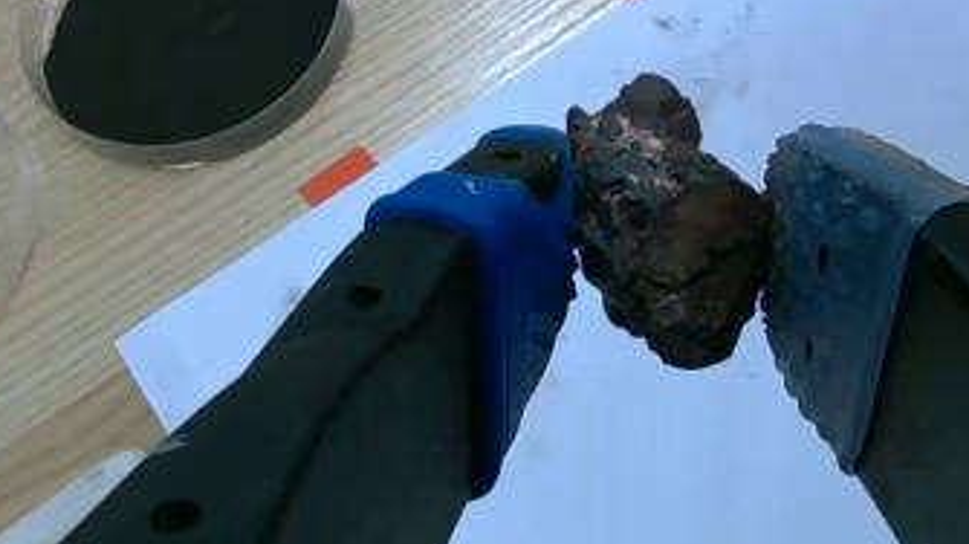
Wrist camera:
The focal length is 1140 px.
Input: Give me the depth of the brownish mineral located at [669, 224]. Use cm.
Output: 11.8 cm
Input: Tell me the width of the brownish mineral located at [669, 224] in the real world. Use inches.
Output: 0.8 in
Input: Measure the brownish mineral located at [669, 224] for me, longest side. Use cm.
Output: 3.0 cm
